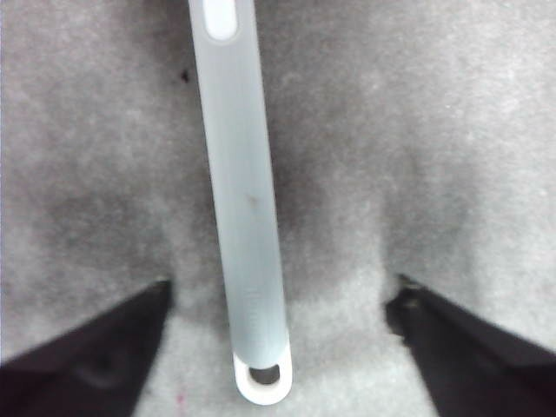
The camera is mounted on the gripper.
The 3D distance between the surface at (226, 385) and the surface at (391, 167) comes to 4 inches.
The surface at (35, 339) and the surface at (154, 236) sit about 2 inches from each other.
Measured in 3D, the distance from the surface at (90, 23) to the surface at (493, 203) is 6 inches.
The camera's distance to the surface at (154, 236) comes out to 5 inches.
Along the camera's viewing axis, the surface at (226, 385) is 5 inches out.
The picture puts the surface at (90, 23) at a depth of 5 inches.
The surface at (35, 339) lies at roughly 5 inches from the camera.
